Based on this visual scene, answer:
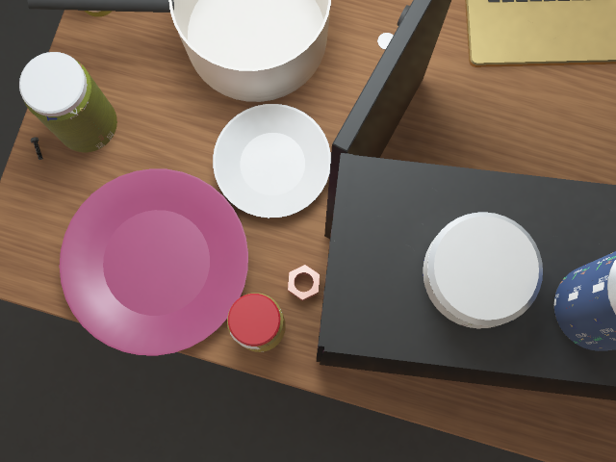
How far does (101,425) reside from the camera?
1.713 m

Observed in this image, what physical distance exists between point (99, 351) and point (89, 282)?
76.6 cm

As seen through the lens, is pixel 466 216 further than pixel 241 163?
No

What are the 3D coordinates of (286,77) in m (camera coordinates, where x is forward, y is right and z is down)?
(1.016, -0.027, -0.195)

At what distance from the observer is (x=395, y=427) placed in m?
1.709

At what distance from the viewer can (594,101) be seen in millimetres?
1076

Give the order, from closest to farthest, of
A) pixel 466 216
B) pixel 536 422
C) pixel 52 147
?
pixel 466 216
pixel 536 422
pixel 52 147

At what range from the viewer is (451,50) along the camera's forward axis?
109.1 centimetres

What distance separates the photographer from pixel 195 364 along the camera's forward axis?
1.736m

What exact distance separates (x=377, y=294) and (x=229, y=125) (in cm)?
49.4

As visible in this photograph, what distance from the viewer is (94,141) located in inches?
40.54

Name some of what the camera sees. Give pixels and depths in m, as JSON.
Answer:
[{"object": "jar", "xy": [67, 101], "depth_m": 0.918}, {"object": "plate", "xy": [271, 161], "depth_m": 1.059}]

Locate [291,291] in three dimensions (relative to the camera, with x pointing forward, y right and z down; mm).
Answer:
(1009, -21, 76)

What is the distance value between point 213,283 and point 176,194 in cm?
12.6

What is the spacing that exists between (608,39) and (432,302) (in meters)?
0.642

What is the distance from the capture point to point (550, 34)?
108.2cm

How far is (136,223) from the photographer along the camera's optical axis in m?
1.043

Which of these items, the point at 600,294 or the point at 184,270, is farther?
the point at 184,270
